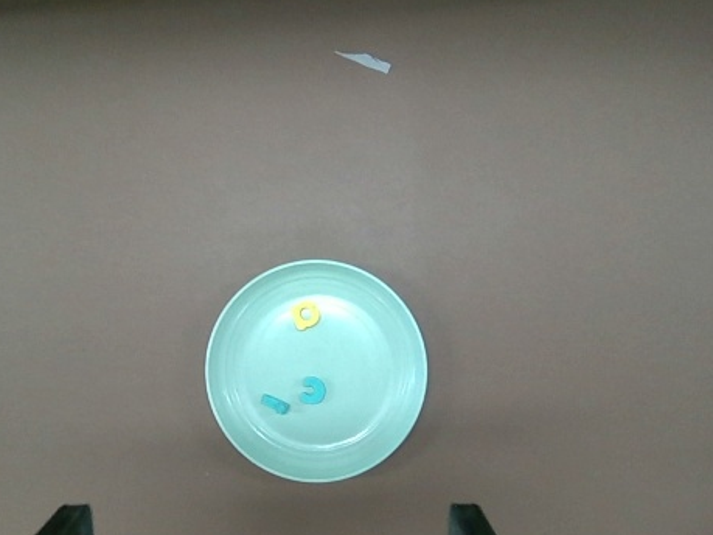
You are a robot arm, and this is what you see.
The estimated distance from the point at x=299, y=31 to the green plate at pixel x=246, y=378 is 13.1 inches.
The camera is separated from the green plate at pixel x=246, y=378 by 21.5 inches.
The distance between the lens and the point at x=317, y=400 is 21.5 inches.
